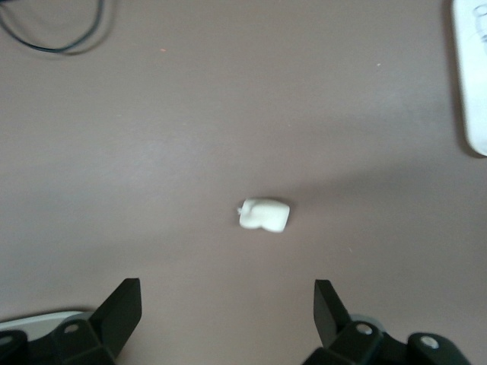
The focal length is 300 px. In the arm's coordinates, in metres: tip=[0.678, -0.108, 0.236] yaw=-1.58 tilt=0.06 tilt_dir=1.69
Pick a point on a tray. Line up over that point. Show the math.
Tray: pixel (472, 84)
Spot straight below the gripper: (248, 215)
Offset right in the picture ≈ 0.283 m
Offset up in the picture ≈ 0.162 m
Picture right, in the arm's axes = (cos(yaw), sin(yaw)) = (cos(-1.58), sin(-1.58)) = (-0.009, -1.000)
Picture up, in the arm's axes = (-sin(yaw), cos(yaw)) = (1.000, -0.009)
Move = offset right · picture right + offset up · picture up = 0.283 · (-0.009, -1.000) + 0.162 · (1.000, -0.009) = (0.159, -0.284) m
New position = tip + move = (0.678, -0.108) + (0.159, -0.284) = (0.837, -0.392) m
Length of the move = √(0.159² + (-0.284)²) = 0.325 m
Lined up to begin with (within 0.02 m)? 0.325 ≥ 0.02, so no
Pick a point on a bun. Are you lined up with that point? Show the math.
Bun: pixel (264, 216)
Spot straight below the gripper: (248, 215)
Offset right in the picture ≈ 0.022 m
Offset up in the picture ≈ -0.002 m
Picture right, in the arm's axes = (cos(yaw), sin(yaw)) = (cos(-1.58), sin(-1.58)) = (-0.009, -1.000)
Picture up, in the arm's axes = (-sin(yaw), cos(yaw)) = (1.000, -0.009)
Move = offset right · picture right + offset up · picture up = 0.022 · (-0.009, -1.000) + (-0.002) · (1.000, -0.009) = (-0.002, -0.022) m
New position = tip + move = (0.678, -0.108) + (-0.002, -0.022) = (0.676, -0.130) m
Length of the move = √((-0.002)² + (-0.022)²) = 0.022 m
Lined up (within 0.02 m)? 0.022 ≥ 0.02, so no
